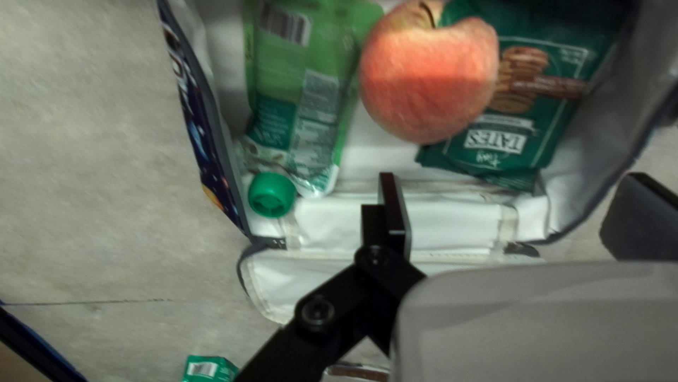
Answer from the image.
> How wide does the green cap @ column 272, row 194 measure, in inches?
About 1.2 inches across.
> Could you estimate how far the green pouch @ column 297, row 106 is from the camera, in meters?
I'd estimate 0.233 meters.
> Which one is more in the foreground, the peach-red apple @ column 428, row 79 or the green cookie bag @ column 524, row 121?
I'd say the peach-red apple.
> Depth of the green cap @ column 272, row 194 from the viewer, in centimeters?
I'd say 24.3 centimeters.
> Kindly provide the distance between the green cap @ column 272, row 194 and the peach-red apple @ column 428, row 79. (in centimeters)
It comes to 12.1 centimeters.
